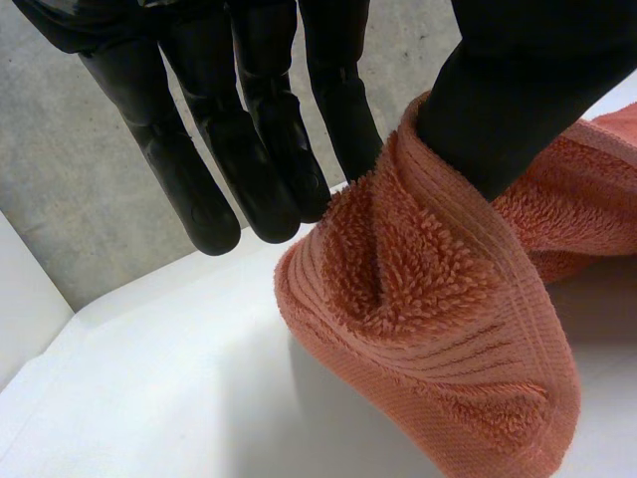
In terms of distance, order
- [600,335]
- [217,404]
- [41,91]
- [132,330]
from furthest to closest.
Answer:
[41,91] → [132,330] → [217,404] → [600,335]

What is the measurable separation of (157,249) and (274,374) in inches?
18.12

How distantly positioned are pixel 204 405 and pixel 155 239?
0.443 metres

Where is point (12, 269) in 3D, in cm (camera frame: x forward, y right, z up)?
(51.6, -40.9, -3.6)

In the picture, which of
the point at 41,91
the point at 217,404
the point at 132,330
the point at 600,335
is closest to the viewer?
the point at 600,335

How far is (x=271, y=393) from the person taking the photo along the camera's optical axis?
22.7cm

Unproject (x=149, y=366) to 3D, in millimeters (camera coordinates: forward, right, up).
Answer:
(321, -140, -103)

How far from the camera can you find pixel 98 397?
30.6 centimetres

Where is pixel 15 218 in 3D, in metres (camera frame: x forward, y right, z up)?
(0.570, -0.447, 0.035)

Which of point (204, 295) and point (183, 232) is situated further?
point (183, 232)

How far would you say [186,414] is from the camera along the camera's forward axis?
24.2cm

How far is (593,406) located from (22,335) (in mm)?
573

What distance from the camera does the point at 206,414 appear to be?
0.234 meters

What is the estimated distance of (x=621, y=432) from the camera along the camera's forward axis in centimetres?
13.6

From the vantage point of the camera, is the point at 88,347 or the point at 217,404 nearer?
the point at 217,404

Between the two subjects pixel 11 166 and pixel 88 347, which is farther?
pixel 11 166

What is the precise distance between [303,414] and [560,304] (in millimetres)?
146

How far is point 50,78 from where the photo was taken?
53.8 cm

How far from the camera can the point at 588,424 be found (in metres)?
0.142

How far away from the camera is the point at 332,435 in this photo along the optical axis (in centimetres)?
18.2

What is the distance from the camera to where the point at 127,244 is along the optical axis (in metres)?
0.618

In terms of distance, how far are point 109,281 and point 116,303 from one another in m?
0.098

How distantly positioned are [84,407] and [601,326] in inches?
13.68
